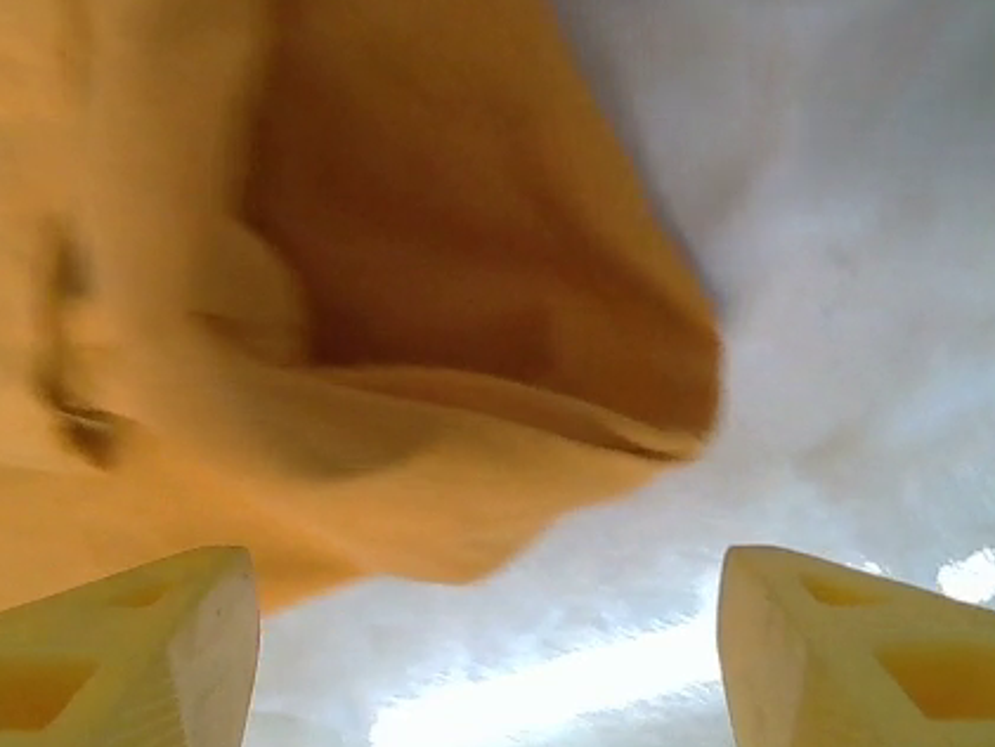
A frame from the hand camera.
The separation between the fingertips and the orange cloth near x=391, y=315 measures 5.7 cm.
